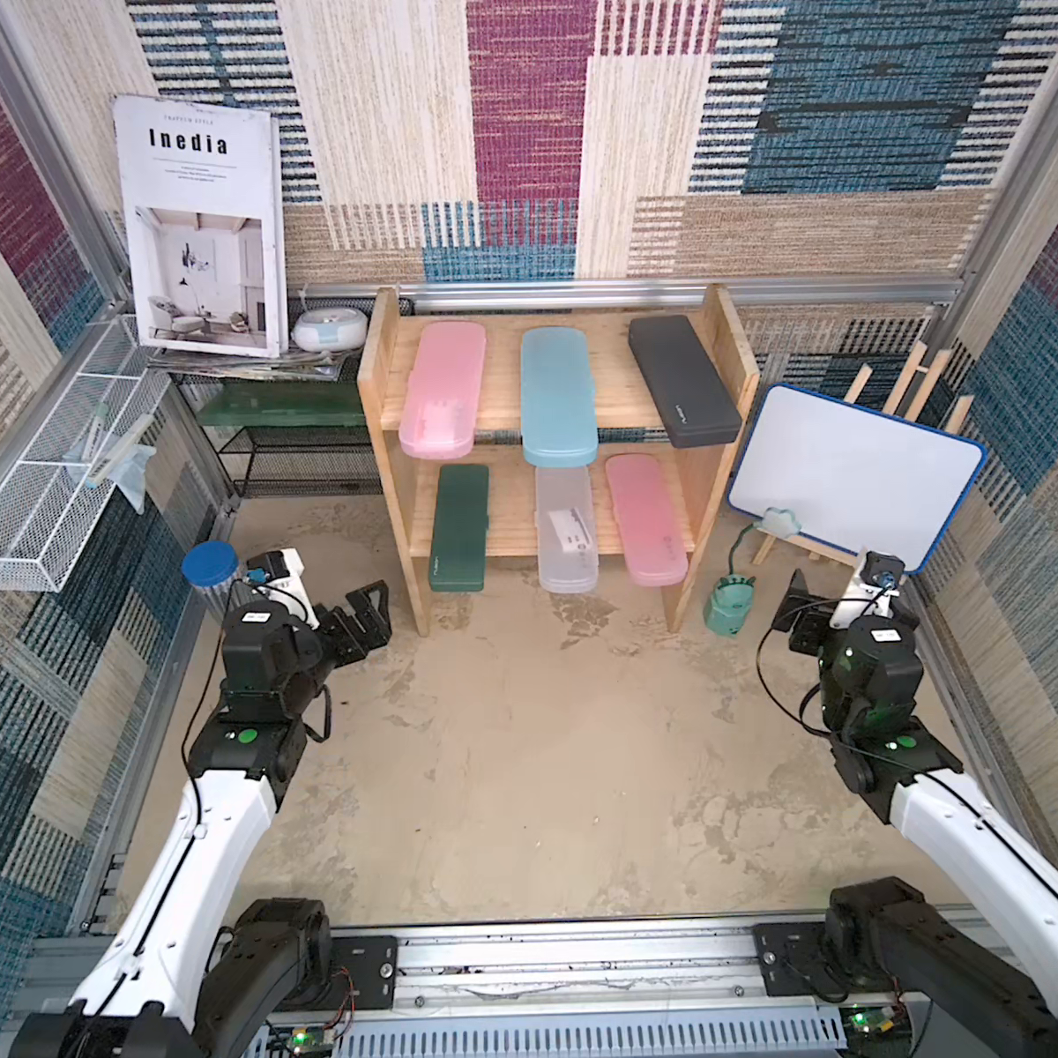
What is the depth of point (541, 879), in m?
0.810
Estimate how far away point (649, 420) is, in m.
0.710
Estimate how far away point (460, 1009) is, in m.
0.734
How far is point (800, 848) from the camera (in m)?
0.832
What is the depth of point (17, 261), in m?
0.768
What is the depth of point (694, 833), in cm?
85.4
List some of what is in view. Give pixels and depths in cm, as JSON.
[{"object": "black wire mesh rack", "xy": [259, 461], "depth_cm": 120.0}, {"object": "white wire basket", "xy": [31, 534], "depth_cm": 71.9}, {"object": "green tray on rack", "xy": [236, 402], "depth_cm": 101.5}, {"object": "black pencil case", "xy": [695, 407], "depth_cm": 66.8}]
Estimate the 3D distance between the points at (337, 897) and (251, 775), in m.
0.354
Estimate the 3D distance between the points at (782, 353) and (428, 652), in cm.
73.4
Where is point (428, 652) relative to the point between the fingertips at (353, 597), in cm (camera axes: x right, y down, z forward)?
6.1, 9.9, 21.0
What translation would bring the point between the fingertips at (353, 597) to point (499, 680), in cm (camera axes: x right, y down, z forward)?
17.1, 13.6, 18.6
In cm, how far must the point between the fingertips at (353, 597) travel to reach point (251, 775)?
29.3
